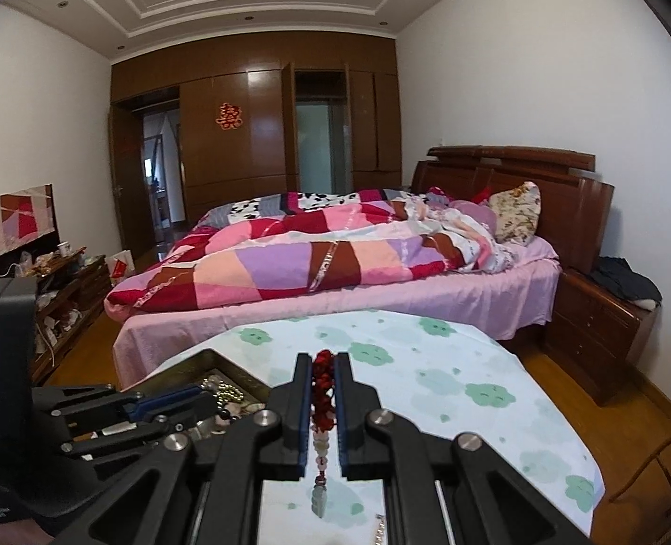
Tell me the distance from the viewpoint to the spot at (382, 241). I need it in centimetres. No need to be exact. 112 centimetres
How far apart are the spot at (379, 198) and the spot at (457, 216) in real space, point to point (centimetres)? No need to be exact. 96 centimetres
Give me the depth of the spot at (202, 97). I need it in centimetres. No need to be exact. 258 centimetres
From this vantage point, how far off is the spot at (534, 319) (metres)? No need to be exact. 1.13 metres
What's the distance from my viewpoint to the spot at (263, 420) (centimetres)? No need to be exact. 7 centimetres
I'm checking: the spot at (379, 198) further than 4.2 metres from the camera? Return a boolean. false
